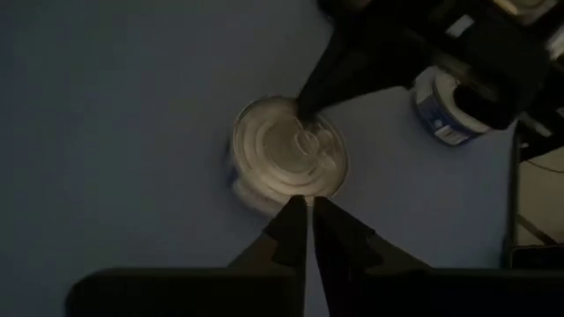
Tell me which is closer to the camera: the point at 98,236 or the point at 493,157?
the point at 98,236

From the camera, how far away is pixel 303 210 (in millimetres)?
92

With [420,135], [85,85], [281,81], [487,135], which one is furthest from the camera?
[487,135]

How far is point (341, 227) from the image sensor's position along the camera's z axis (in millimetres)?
78

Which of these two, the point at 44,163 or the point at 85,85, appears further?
the point at 85,85

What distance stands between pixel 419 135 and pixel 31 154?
0.33m

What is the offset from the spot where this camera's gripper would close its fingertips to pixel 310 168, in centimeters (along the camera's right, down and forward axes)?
(0.8, -1.4, 8.5)

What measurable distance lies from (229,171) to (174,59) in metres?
0.11

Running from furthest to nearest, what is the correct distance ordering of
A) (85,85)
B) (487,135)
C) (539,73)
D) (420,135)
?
(487,135) → (420,135) → (85,85) → (539,73)

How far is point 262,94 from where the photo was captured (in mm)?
253

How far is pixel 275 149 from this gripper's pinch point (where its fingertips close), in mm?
87

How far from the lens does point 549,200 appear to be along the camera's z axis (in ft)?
6.18

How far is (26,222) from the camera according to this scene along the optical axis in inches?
6.13

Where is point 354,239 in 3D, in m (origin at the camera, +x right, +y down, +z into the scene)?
(0.018, 0.020, 0.071)

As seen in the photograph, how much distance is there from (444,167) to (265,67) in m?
0.21

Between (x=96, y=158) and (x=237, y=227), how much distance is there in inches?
4.00

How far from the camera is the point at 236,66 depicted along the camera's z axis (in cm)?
25.7

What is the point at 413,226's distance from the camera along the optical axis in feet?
0.82

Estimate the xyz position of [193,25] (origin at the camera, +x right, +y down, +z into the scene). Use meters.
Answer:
(-0.083, -0.124, 0.260)

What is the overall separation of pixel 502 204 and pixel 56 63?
42.7 cm

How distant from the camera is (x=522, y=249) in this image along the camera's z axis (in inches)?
10.03

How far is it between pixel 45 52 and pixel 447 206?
357 mm

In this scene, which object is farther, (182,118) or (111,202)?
(182,118)

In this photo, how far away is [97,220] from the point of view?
0.551ft

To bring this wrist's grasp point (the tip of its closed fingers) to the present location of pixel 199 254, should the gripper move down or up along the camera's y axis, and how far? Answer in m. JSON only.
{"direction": "down", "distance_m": 0.040}

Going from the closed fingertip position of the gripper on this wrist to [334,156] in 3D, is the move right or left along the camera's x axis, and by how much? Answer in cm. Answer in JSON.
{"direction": "right", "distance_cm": 2.6}

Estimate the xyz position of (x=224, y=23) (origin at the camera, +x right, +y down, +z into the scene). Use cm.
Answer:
(-5.8, -13.4, 27.6)
